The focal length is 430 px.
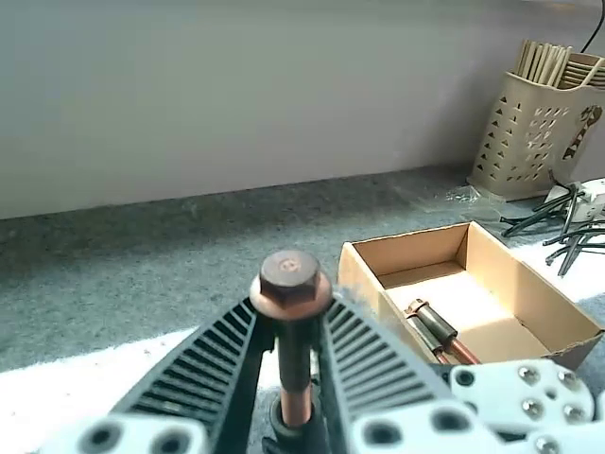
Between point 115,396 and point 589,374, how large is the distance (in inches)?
14.47

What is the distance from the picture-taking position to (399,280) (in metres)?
0.426

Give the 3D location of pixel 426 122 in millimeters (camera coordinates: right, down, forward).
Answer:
(178, -148, 613)

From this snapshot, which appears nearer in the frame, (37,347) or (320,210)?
(37,347)

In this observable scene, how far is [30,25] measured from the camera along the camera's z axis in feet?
1.191

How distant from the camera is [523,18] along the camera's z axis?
0.576 meters

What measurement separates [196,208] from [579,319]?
394 millimetres

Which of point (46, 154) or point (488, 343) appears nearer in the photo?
point (488, 343)

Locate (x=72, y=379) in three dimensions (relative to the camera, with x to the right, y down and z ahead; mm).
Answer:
(-160, 107, 298)

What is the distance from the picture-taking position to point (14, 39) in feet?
1.194

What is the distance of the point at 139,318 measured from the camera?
0.352 m

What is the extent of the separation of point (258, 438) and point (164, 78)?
345 mm

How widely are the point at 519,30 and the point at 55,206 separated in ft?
2.058

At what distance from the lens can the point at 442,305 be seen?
402 millimetres

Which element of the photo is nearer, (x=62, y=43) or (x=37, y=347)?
(x=37, y=347)

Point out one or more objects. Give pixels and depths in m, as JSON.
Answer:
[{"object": "bolt", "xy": [290, 276], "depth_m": 0.112}]

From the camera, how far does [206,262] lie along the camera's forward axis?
1.386ft

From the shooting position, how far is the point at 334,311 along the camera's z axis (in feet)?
0.370
